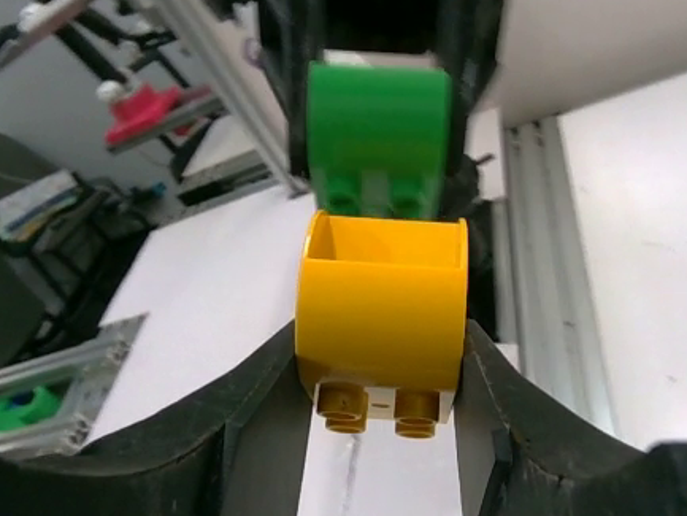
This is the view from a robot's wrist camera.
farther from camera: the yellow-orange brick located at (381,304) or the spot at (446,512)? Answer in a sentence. The more distant is the spot at (446,512).
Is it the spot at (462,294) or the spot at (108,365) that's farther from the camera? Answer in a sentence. The farther one is the spot at (108,365).
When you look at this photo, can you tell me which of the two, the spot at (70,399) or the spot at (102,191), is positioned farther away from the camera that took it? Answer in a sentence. The spot at (102,191) is the farther one.
